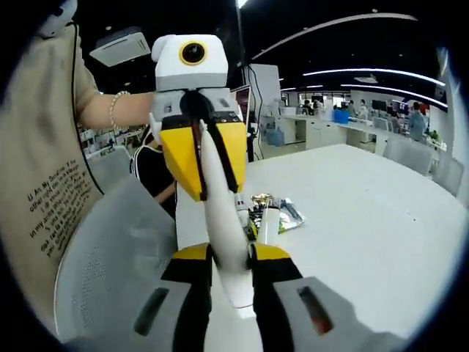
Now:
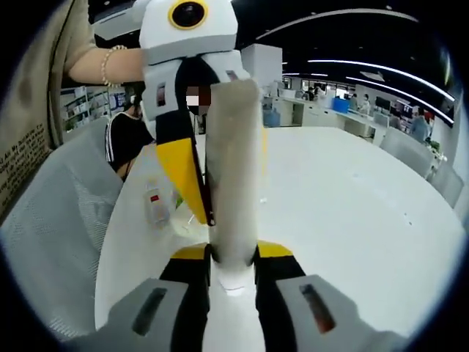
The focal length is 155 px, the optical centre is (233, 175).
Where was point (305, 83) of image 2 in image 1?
[302, 97]
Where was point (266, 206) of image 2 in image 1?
[311, 226]
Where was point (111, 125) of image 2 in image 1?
[137, 159]
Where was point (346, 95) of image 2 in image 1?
[343, 103]
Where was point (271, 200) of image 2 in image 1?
[313, 221]
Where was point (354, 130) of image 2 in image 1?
[355, 138]
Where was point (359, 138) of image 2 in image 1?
[364, 151]
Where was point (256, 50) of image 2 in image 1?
[252, 70]
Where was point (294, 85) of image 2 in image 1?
[291, 100]
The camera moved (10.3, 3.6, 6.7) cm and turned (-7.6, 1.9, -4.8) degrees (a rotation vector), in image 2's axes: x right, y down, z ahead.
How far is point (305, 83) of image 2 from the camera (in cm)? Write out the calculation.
Same point in image 1: (302, 97)
Lens distortion: too large to triangulate
Depth by eye ≈ 451.2 cm
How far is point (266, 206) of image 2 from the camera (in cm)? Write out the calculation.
Same point in image 1: (311, 226)
Lens distortion: too large to triangulate
Depth by eye ≈ 26.0 cm
